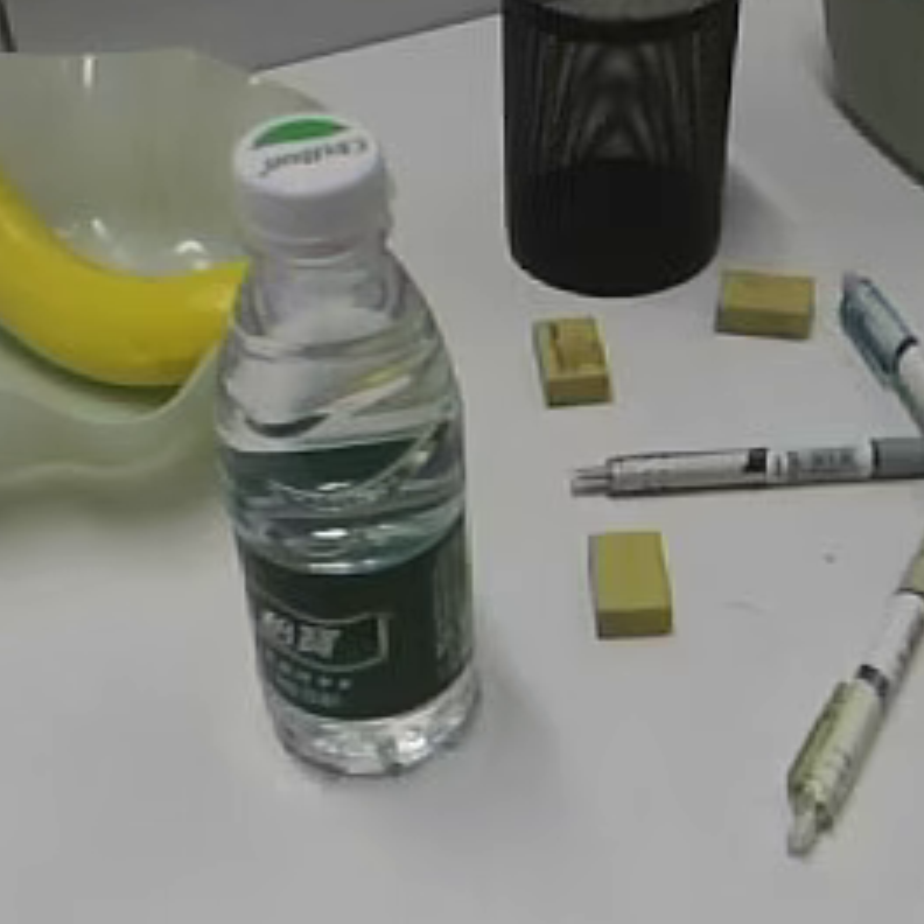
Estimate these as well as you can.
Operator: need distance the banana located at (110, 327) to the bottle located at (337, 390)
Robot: 20.9 centimetres.
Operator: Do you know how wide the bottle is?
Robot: 5.3 centimetres.
